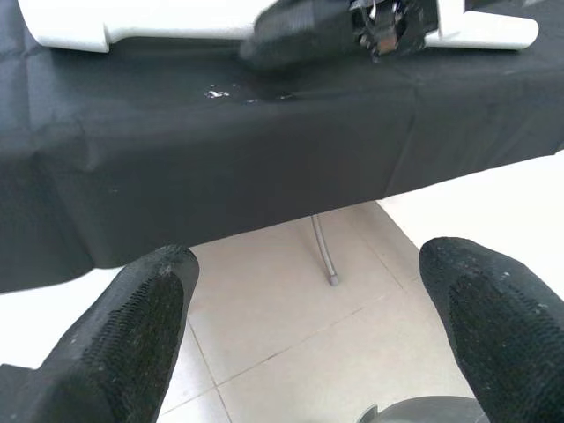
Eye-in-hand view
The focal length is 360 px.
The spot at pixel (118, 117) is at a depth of 207 millimeters.
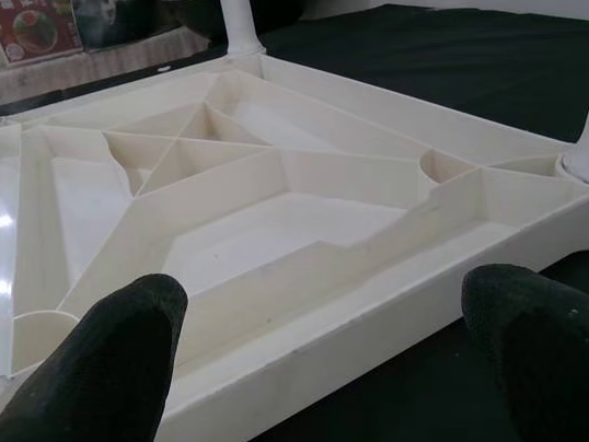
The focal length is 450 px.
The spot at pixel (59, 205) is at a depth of 359 millimeters.
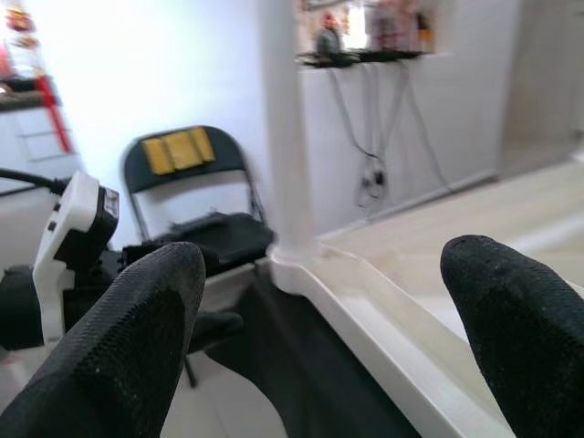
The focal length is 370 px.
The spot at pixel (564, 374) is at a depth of 62 millimeters.
